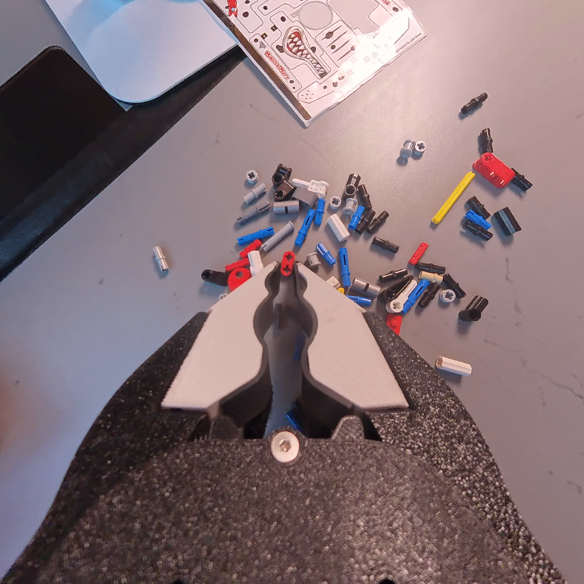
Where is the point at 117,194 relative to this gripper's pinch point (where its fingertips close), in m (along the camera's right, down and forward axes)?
(-0.118, -0.052, 0.013)

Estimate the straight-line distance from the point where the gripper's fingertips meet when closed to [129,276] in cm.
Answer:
10.6

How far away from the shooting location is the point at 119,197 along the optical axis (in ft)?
0.543

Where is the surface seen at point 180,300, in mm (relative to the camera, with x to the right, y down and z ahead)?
(-71, 5, 156)

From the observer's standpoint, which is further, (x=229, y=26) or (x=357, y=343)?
(x=229, y=26)

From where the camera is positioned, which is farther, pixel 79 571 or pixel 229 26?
pixel 229 26

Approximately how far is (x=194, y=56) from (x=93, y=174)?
0.355 feet

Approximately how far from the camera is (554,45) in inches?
6.41

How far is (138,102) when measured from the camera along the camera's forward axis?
0.557ft

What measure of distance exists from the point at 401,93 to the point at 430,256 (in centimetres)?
11.3

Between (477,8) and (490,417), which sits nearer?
(490,417)

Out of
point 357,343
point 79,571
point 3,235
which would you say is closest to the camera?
point 79,571

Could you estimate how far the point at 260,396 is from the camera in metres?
0.071

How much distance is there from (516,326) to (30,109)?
1.166 ft

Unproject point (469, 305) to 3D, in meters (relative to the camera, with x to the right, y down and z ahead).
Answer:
(0.104, 0.008, 0.143)

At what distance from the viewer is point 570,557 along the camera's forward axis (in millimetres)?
129

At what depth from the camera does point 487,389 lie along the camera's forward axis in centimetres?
14.1

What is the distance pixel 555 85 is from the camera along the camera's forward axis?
0.160m

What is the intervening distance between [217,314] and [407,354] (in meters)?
0.069

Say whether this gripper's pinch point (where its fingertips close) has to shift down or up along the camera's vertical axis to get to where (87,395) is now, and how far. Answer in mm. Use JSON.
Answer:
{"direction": "down", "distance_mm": 78}

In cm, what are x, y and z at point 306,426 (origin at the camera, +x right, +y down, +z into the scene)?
(0.8, 7.7, 14.1)

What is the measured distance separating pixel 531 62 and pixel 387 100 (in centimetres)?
9.8

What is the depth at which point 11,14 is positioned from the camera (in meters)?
0.187

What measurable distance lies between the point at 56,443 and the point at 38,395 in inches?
1.23

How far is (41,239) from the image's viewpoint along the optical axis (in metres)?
0.165

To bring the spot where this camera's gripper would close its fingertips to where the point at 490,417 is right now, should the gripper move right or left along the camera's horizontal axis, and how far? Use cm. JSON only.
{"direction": "right", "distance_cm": 11.3}

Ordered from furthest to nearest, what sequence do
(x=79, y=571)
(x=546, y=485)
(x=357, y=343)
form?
(x=546, y=485) > (x=357, y=343) > (x=79, y=571)
